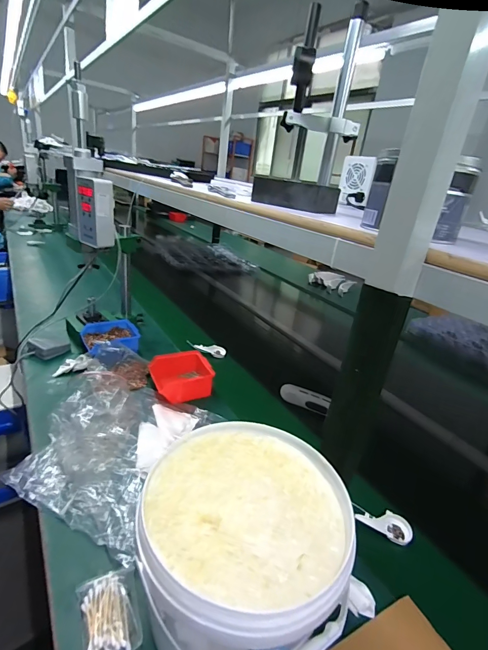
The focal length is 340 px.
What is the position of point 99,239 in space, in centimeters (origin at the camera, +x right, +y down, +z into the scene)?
(-35.4, -21.0, 84.3)

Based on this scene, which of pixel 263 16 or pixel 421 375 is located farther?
pixel 263 16

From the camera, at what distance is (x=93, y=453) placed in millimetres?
613

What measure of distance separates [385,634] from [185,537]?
300 millimetres

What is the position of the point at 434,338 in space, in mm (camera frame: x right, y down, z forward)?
(757, 54, 1360)

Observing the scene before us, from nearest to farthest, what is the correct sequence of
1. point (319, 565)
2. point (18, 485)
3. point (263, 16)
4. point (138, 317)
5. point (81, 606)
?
1. point (319, 565)
2. point (81, 606)
3. point (18, 485)
4. point (138, 317)
5. point (263, 16)

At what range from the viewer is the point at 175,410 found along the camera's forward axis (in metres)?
0.79

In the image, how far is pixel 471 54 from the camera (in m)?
0.28

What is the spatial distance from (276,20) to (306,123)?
2.24m

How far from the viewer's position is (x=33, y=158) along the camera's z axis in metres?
2.20

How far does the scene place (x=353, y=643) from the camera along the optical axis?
16.35 inches

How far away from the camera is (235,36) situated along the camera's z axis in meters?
2.20

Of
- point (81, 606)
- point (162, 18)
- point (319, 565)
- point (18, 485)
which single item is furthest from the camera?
point (162, 18)

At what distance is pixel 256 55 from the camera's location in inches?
90.64

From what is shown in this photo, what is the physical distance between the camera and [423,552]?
1.810ft

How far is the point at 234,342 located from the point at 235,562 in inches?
90.18

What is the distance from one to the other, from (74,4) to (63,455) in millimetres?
1961

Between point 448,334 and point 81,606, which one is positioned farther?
point 448,334

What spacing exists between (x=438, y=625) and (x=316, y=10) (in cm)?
98.4

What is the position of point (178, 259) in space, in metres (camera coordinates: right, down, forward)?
(-0.362, -0.366, 1.908)

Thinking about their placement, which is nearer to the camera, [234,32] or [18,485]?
[18,485]

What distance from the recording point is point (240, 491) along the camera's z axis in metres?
0.40

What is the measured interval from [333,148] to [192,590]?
2.291 feet
